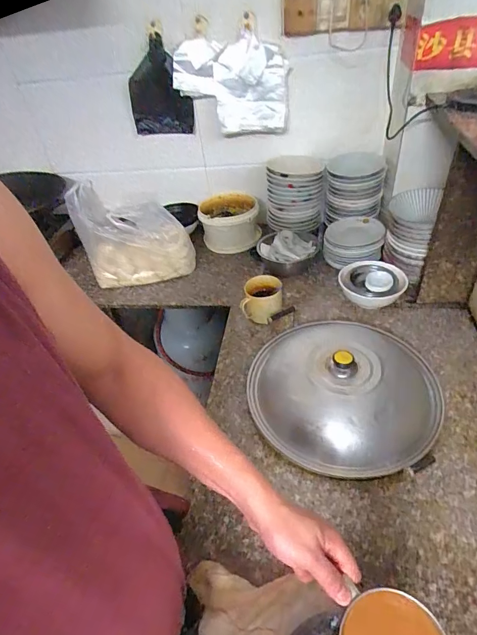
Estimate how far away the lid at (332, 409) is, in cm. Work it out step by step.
Opposite edges: (247, 399), (444, 400)
Physical size ≈ 41.5 cm
Size in pixels = sqrt((444 - 247)^2 + (400 - 399)^2) = 197 px
Focal length ≈ 370 px
Depth = focal length * physical size / size in pixels = 370 * 41.5 / 197 = 77.9 cm
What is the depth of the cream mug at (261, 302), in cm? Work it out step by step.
Opposite edges: (261, 274), (261, 324)
Physical size ≈ 13.3 cm
Size in pixels = 324 - 274 = 50 px
Depth = focal length * physical size / size in pixels = 370 * 13.3 / 50 = 98.4 cm
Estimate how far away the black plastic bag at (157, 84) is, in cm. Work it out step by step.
Opposite edges: (155, 32), (170, 134)
Physical size ≈ 34.2 cm
Size in pixels = sqrt((170 - 155)^2 + (134 - 32)^2) = 103 px
Depth = focal length * physical size / size in pixels = 370 * 34.2 / 103 = 122.9 cm
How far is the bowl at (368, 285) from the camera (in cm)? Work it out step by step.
Opposite edges: (338, 283), (408, 283)
Physical size ≈ 19.1 cm
Size in pixels = 408 - 338 = 70 px
Depth = focal length * physical size / size in pixels = 370 * 19.1 / 70 = 101.0 cm
